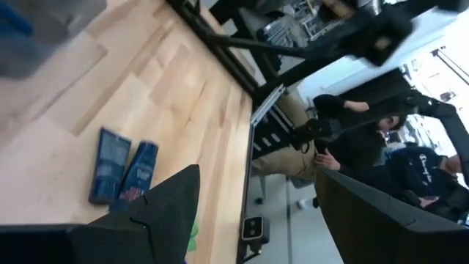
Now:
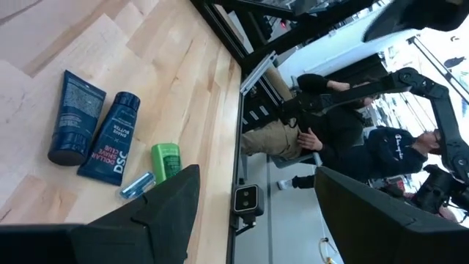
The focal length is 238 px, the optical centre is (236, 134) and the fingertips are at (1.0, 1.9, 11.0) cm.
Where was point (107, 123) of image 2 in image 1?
[132, 168]
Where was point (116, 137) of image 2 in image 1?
[139, 180]
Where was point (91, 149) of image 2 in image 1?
[120, 191]
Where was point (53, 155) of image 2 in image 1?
[92, 199]
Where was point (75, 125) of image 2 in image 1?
[107, 173]
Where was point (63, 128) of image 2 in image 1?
[99, 177]
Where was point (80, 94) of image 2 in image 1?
[111, 146]
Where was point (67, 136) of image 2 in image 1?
[102, 184]
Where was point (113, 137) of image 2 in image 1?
[137, 180]
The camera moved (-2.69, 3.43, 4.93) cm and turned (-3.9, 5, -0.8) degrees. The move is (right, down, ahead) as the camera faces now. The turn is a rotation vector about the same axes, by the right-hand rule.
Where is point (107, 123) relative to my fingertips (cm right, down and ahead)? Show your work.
In image 1: (132, 168)
Lens distortion: small
With the camera's turn undone = (132, 168) rotated by (3.9, -5, 0.8) degrees = (107, 151)
Shift in y = 151 - 123 = 28 px
Pixels from centre = 151 - 134 = 17 px
Depth = (focal length * move down - pixels from centre * move ahead) / shift = (238 * 3.43 - 17 * 4.93) / 28 = (816.34 - 83.81) / 28 = 732.53 / 28 = 26.2 cm
Right of the camera ≈ -14.4 cm
Down from the camera ≈ -1.2 cm
Offset = (right, down, depth) - fingertips = (-14.4, -1.2, 26.2) - (1.0, 1.9, 11.0) = (-15.4, -3.1, 15.2) cm
Would closing now pinch that exact spot? no
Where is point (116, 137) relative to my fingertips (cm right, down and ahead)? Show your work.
In image 1: (139, 180)
Lens distortion: small
With the camera's turn undone = (139, 180) rotated by (3.9, -5, 0.8) degrees = (114, 163)
Shift in y = 163 - 137 = 26 px
Pixels from centre = 163 - 134 = 29 px
Depth = (focal length * move down - pixels from centre * move ahead) / shift = (238 * 3.43 - 29 * 4.93) / 26 = (816.34 - 142.97) / 26 = 673.37 / 26 = 25.9 cm
Right of the camera = (x - centre x) * depth / focal length = (116 - 236) * 25.9 / 238 = -13.1 cm
Down from the camera = (y - centre y) * depth / focal length = (137 - 134) * 25.9 / 238 = 0.3 cm
Offset = (right, down, depth) - fingertips = (-13.1, 0.3, 25.9) - (1.0, 1.9, 11.0) = (-14.1, -1.6, 14.9) cm
Would closing now pinch that exact spot? no
